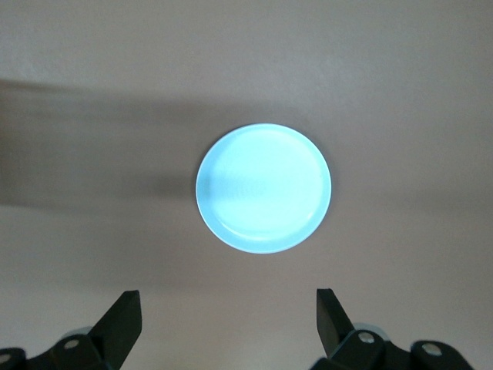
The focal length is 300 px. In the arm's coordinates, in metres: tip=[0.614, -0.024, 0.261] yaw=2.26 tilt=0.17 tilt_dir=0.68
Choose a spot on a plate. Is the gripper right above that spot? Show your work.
Plate: at (264, 189)
Where the gripper would land: (238, 177)
Error right in the image ≈ 0.034 m
Error up in the image ≈ -0.017 m
Image right, in the arm's axes = (cos(yaw), sin(yaw)) = (cos(2.26), sin(2.26)) = (-0.636, 0.772)
Image up, in the arm's axes = (-sin(yaw), cos(yaw)) = (-0.772, -0.636)
Move = error right * image right + error up * image up = 0.034 * (-0.636, 0.772) + (-0.017) * (-0.772, -0.636) = (-0.008, 0.037) m
Goal = tip + move = (0.614, -0.024) + (-0.008, 0.037) = (0.606, 0.013) m
Length of the move = sqrt((-0.008)^2 + 0.037^2) = 0.038 m
Lined up (within 0.02 m)? 0.038 >= 0.02, so no
